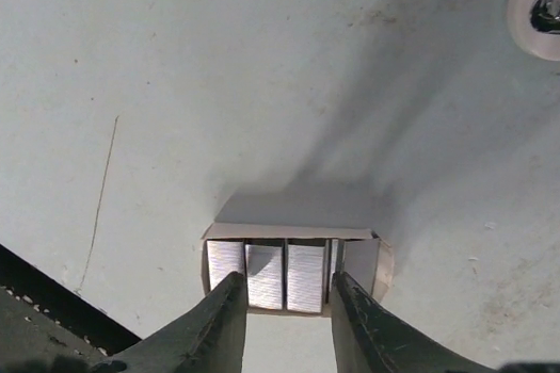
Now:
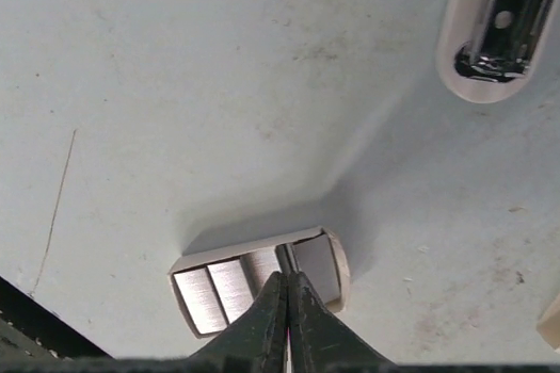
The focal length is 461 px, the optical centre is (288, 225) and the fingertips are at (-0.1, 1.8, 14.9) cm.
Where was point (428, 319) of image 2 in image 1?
[495, 300]
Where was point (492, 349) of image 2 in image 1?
out of view
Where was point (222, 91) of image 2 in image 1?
[271, 65]
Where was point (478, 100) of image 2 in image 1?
[555, 58]
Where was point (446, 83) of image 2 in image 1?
[518, 41]
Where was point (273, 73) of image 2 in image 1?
[326, 42]
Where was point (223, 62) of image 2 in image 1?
[272, 34]
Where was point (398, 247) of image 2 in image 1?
[462, 225]
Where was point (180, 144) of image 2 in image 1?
[227, 125]
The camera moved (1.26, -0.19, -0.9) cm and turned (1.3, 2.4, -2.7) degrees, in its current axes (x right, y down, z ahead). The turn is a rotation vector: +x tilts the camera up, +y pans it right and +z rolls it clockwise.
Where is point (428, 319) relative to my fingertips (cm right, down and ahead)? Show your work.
Match in image 1: (495, 300)
Lens distortion: small
With the camera's turn undone = (495, 300) rotated by (-1.3, -2.4, 2.7) degrees = (469, 318)
Parallax in x = 469 - 428 = 41 px
Pixels from centre = 469 - 288 = 181 px
Depth = (focal length * move right - pixels from centre * move ahead) / parallax = (461 * 1.26 - 181 * (-0.9)) / 41 = (580.86 - (-162.9)) / 41 = 743.76 / 41 = 18.1 cm
Right of the camera = (x - centre x) * depth / focal length = (428 - 288) * 18.1 / 461 = 5.5 cm
Down from the camera = (y - centre y) * depth / focal length = (319 - 225) * 18.1 / 461 = 3.7 cm
From the fingertips = (right, down, depth) - fingertips = (5.5, 3.7, 18.1) - (-0.1, 1.8, 14.9) = (5.6, 1.9, 3.2) cm
Between the fingers? no
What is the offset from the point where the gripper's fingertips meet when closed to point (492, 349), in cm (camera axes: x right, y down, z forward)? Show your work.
Match in image 1: out of view, so can't triangulate
Estimated depth ≈ 18.0 cm
Right of the camera = (x - centre x) * depth / focal length = (492 - 288) * 18.0 / 461 = 8.0 cm
Down from the camera = (y - centre y) * depth / focal length = (349 - 225) * 18.0 / 461 = 4.8 cm
From the fingertips = (right, down, depth) - fingertips = (8.0, 4.8, 18.0) - (-0.1, 1.8, 14.9) = (8.1, 3.0, 3.1) cm
Between the fingers? no
